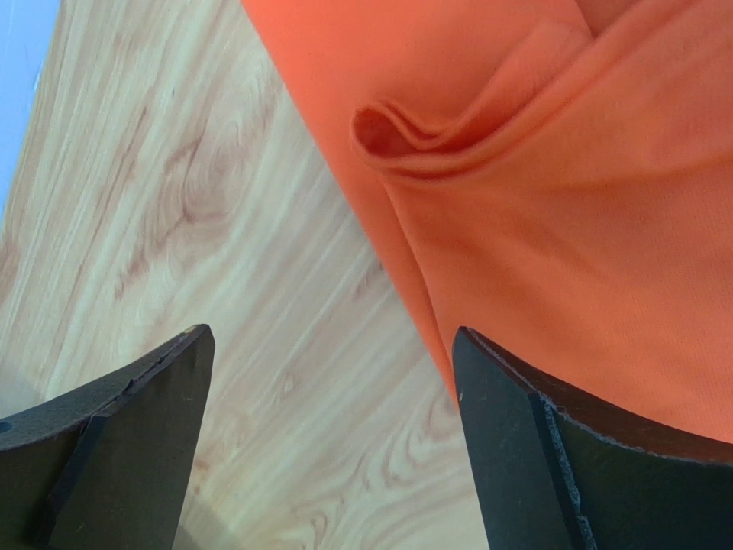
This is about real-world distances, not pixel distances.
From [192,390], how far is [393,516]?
0.550 ft

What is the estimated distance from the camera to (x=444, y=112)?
0.201 meters

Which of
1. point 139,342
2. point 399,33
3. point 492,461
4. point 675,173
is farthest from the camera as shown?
point 139,342

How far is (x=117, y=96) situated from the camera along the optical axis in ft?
0.932

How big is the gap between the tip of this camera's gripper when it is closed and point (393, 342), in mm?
89

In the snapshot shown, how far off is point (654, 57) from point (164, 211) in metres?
0.245

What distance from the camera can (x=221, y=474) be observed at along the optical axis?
0.995 feet

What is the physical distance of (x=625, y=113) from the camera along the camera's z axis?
16.8 centimetres

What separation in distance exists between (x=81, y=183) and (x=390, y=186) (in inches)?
8.82

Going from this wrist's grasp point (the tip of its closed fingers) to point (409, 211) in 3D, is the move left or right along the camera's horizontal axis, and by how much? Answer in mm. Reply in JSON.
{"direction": "right", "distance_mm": 28}

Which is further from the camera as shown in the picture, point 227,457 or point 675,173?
point 227,457

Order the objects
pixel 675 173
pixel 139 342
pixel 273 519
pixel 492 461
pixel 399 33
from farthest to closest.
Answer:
1. pixel 139 342
2. pixel 273 519
3. pixel 399 33
4. pixel 675 173
5. pixel 492 461

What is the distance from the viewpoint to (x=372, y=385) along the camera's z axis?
9.57 inches

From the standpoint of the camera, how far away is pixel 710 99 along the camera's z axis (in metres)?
0.161

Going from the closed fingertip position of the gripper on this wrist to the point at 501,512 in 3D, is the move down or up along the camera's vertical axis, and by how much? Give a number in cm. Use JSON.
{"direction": "down", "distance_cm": 3.1}

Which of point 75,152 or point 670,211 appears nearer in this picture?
point 670,211

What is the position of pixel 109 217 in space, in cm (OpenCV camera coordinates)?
(-16.4, -3.7, 30.6)

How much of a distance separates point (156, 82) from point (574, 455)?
0.278 meters

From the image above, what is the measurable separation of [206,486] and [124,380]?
0.818 feet

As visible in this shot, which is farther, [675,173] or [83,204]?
[83,204]

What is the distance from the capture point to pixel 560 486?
81 mm

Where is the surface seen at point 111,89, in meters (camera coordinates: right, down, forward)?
(-0.152, -0.110, 0.285)

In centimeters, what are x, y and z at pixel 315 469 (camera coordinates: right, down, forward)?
(-2.8, 10.6, 26.9)

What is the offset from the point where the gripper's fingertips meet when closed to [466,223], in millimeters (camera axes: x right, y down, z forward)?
(50, -41, 53)

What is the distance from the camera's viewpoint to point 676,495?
55 millimetres

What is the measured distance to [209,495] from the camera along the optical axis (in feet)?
1.024
